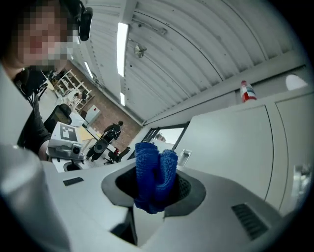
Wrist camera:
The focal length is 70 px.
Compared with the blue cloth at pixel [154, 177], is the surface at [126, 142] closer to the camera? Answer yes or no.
No

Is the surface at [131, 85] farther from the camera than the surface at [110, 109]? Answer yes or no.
No

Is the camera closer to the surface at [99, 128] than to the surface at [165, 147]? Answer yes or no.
No

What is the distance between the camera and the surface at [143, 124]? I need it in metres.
4.69

